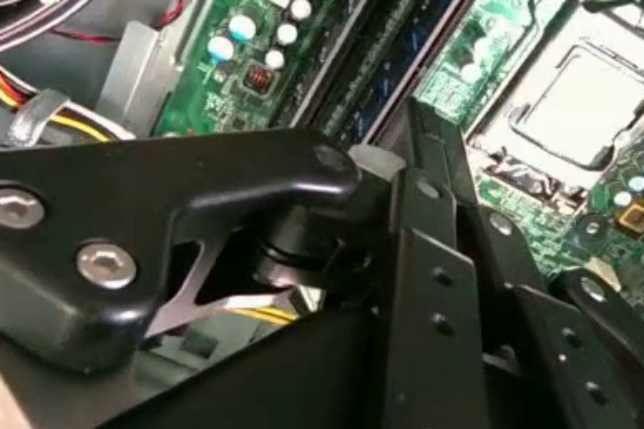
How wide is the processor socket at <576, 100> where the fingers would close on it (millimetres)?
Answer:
About 55 millimeters, judging by the image.
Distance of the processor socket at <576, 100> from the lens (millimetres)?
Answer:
The depth is 210 millimeters.
